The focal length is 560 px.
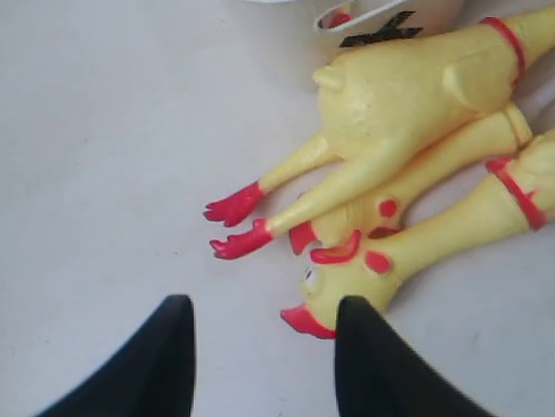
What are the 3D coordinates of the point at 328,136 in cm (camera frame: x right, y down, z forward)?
(3.3, -4.7, 36.2)

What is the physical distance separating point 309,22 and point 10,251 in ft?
0.982

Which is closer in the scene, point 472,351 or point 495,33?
point 495,33

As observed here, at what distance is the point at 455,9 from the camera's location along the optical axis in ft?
1.251

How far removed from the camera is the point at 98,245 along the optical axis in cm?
43.1

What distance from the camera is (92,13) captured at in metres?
0.485

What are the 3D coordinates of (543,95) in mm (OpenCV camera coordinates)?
(179, -77, 385)

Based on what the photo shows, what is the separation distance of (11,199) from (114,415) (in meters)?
0.430

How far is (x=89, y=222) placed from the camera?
43.8 cm

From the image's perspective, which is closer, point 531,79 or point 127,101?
point 531,79

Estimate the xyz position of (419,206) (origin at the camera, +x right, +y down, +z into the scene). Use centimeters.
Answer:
(9.9, -0.1, 39.3)

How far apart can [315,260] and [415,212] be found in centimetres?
8.3

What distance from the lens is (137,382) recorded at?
0.083 metres

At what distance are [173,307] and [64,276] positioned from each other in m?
0.352

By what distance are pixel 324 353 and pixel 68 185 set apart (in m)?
0.240

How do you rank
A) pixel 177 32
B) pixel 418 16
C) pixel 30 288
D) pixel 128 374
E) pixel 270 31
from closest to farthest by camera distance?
pixel 128 374 < pixel 270 31 < pixel 418 16 < pixel 30 288 < pixel 177 32

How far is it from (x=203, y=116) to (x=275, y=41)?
11.9 centimetres

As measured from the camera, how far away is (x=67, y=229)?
44.0 cm

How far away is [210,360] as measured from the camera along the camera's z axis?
1.296 ft

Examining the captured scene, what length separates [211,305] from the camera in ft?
1.326

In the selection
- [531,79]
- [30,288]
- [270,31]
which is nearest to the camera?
[270,31]

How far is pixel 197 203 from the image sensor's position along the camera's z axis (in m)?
0.425

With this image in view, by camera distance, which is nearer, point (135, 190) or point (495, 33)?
point (495, 33)
